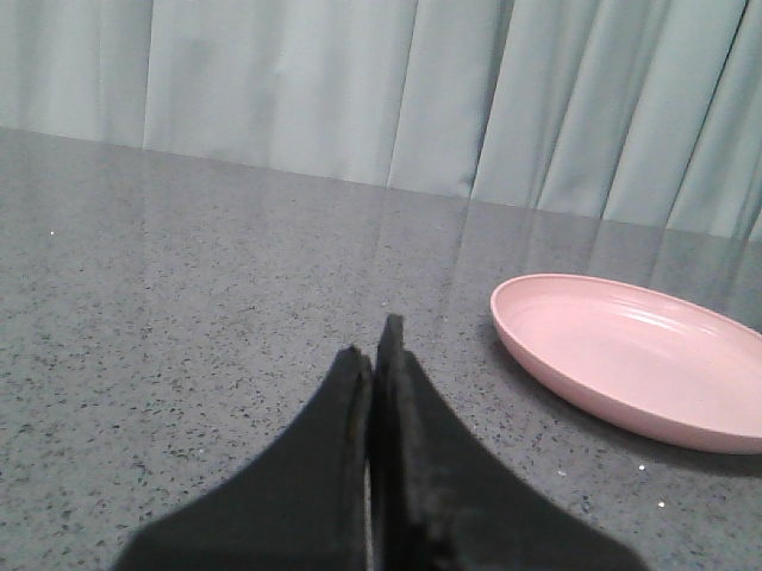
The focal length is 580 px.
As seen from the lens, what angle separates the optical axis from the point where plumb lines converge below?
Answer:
68 degrees
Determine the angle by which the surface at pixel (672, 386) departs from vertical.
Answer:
89 degrees
